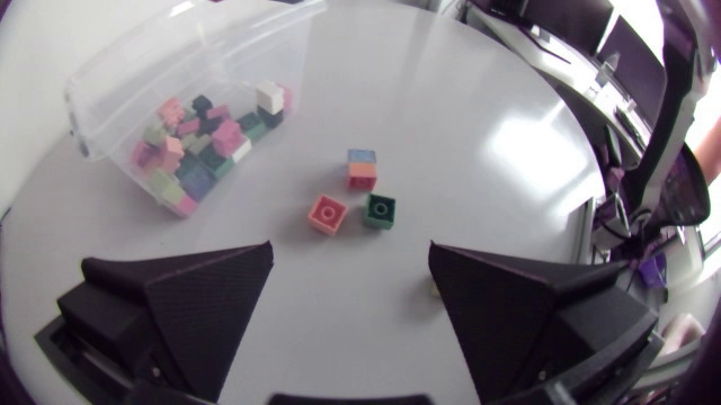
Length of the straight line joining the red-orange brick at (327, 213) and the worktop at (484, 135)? 31.2 centimeters
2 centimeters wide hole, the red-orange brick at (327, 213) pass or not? no
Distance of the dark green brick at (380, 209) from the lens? 28.1 centimeters
